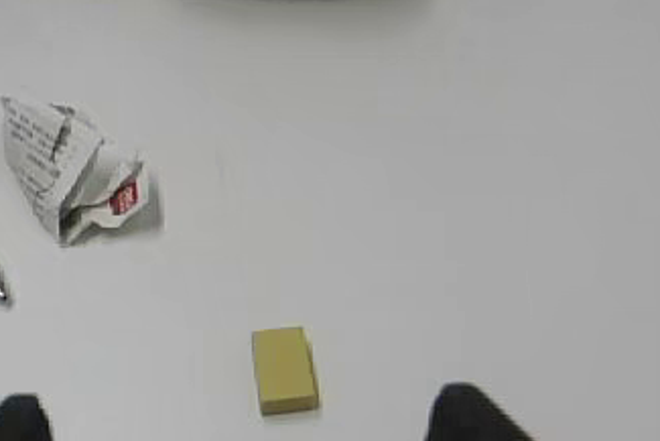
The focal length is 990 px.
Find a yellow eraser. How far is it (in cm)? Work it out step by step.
Location: (281, 352)
Edges: (279, 330), (290, 411)
Size in pixels = √((290 - 279)² + (411 - 330)²) = 82 px
Real size ≈ 3.2 cm
Distance = focal length · real size / size in pixels = 990 · 3.2 / 82 = 38.6 cm
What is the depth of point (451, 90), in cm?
48.3
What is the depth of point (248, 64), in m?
0.498
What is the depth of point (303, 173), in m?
0.451
